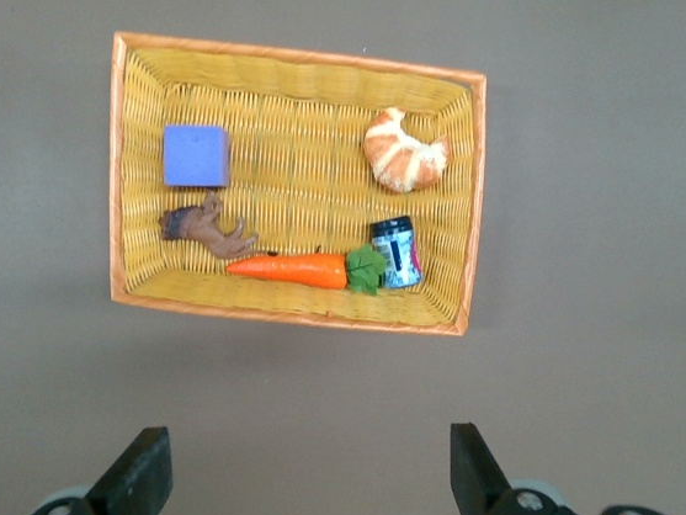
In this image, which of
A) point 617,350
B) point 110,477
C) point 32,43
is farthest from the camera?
point 617,350

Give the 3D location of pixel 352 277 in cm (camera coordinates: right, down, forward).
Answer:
(1.1, 2.3, 54.7)

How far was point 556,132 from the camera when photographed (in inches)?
22.54

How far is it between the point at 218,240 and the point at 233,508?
336mm

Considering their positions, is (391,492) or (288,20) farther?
(391,492)

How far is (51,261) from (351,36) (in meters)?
0.444

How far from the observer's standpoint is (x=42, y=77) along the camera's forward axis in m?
0.546

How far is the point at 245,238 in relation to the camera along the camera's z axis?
21.98 inches

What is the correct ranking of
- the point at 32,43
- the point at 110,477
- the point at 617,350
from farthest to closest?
the point at 617,350 > the point at 32,43 > the point at 110,477

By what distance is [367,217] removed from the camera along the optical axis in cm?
57.5

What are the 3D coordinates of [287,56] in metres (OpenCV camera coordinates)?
(-0.057, -0.208, 0.491)

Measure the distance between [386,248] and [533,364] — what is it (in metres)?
0.247

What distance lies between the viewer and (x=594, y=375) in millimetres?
598

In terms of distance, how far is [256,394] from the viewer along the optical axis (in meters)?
0.583

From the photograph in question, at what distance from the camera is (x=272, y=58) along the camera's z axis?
49.2 centimetres

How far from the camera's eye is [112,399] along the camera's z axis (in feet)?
1.892

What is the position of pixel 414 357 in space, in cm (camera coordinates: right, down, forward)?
(8.8, 12.4, 58.8)

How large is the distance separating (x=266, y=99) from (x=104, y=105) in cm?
18.9

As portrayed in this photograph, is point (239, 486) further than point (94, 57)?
Yes

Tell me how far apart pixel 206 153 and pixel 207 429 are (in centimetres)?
33.2

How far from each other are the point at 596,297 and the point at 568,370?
9.8 centimetres

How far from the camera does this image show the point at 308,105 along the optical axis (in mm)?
560

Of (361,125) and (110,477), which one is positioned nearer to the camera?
(110,477)
